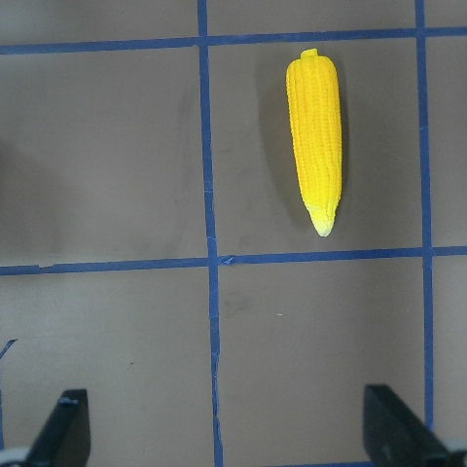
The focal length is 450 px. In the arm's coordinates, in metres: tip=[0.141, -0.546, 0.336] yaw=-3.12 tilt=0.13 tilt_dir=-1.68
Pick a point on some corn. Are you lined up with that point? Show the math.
Corn: at (311, 73)
Going straight down, the gripper lands at: (199, 294)
Offset right in the image ~ 0.115 m
Offset up in the image ~ 0.220 m
Image right, in the arm's axes = (cos(yaw), sin(yaw)) = (cos(-3.12), sin(-3.12)) = (-1.000, -0.022)
Image up, in the arm's axes = (-sin(yaw), cos(yaw)) = (0.022, -1.000)
Move = offset right * image right + offset up * image up = 0.115 * (-1.000, -0.022) + 0.220 * (0.022, -1.000) = (-0.110, -0.223) m
Goal = tip + move = (0.141, -0.546) + (-0.110, -0.223) = (0.031, -0.769) m
Distance to move = sqrt((-0.110)**2 + (-0.223)**2) = 0.249 m
Lined up (within 0.02 m)? 0.249 >= 0.02, so no
